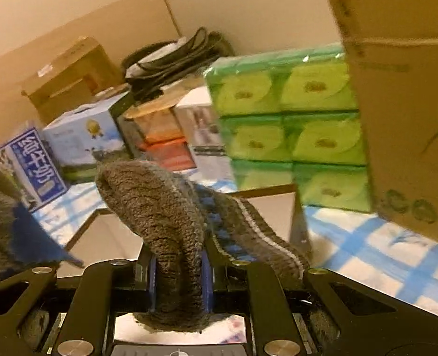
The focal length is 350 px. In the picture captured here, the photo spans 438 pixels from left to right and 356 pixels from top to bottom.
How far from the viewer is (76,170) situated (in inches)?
39.32

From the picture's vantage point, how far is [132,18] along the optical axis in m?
1.705

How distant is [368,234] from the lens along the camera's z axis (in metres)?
0.476

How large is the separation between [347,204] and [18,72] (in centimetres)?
159.8

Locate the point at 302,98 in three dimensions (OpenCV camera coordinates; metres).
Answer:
(0.124, -0.114, 0.498)

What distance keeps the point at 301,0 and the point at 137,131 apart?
27.78 inches

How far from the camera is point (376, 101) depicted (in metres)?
0.395

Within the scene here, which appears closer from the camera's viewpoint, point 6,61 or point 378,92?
point 378,92

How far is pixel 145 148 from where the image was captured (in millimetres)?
874

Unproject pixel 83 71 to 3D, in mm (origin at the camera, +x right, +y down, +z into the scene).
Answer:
(-605, -482, 1464)

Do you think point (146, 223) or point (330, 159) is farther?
point (330, 159)

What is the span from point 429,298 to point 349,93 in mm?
282

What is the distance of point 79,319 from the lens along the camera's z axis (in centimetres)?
6.4

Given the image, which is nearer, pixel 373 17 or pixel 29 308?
pixel 29 308

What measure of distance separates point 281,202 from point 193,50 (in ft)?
3.993

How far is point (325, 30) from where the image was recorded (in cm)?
105.2

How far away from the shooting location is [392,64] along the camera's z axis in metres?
0.341
